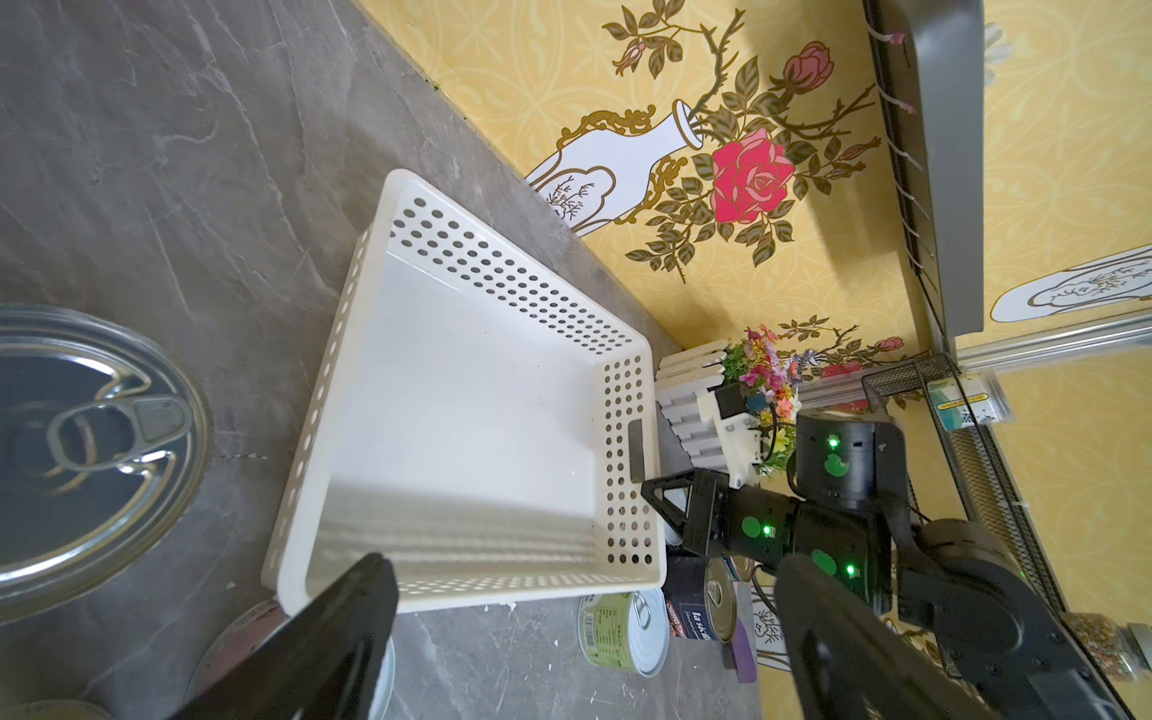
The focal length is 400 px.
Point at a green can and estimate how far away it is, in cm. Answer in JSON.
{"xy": [626, 636], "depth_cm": 37.2}
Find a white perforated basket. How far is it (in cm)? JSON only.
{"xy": [477, 448], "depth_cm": 36.4}
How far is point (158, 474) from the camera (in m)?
0.14
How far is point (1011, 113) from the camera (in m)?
0.43
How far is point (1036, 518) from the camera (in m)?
0.62
